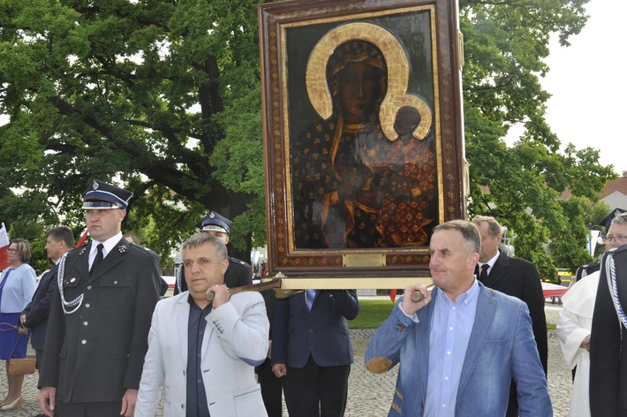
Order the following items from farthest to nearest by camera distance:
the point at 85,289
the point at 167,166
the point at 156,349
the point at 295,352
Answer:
the point at 167,166, the point at 295,352, the point at 85,289, the point at 156,349

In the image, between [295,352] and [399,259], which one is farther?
[295,352]

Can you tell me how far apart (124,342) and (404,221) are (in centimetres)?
197

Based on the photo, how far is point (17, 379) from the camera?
9.49 meters

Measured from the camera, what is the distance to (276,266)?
4834mm

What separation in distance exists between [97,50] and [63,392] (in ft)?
55.6

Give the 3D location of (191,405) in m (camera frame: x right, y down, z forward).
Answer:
(-0.65, 1.05, 3.81)

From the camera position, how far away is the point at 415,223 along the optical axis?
452 centimetres

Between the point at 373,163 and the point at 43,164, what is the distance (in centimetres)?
1707

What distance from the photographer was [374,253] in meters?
4.60

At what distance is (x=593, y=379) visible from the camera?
3.13m

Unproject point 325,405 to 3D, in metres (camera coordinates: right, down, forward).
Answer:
(0.10, 1.58, 5.79)

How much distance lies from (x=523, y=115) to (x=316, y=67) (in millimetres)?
18043

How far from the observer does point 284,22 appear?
481 centimetres

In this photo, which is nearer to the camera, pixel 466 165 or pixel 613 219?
pixel 466 165

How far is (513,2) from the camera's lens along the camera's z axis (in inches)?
837

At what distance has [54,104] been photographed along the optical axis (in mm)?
19860

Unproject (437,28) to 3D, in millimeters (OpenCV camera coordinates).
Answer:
(769, -1113, 4440)

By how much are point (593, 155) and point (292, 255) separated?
1781 centimetres

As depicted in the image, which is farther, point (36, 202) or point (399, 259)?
point (36, 202)

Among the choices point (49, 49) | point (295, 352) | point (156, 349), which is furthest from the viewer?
point (49, 49)

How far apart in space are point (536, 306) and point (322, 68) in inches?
99.7

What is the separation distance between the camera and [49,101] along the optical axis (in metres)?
19.5
